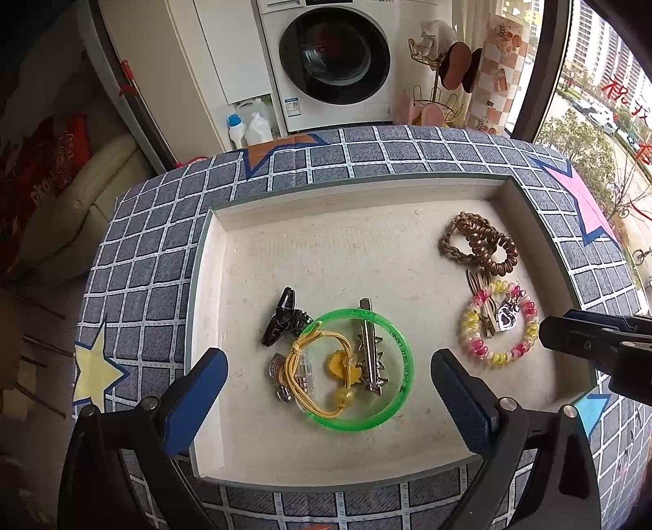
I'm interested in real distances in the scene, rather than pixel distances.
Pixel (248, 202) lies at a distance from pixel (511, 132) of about 127.5 cm.
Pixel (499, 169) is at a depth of 23.6 cm.
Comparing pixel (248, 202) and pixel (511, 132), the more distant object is pixel (511, 132).
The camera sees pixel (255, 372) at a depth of 16.2 cm.
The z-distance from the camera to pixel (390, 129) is 26.9 cm.
